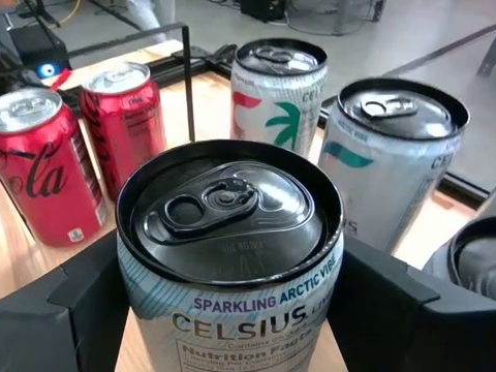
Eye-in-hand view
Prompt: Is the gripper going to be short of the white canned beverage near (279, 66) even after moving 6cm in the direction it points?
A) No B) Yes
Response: B

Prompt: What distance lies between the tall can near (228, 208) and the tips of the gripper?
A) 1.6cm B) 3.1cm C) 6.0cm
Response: B

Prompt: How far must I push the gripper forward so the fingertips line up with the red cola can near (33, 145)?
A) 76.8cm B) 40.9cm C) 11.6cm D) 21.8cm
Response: C

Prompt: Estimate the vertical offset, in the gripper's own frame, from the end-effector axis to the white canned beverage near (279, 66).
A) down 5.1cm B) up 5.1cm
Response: B

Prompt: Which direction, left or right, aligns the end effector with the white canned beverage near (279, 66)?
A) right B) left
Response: A

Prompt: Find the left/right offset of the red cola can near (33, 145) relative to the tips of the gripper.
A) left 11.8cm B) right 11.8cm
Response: A

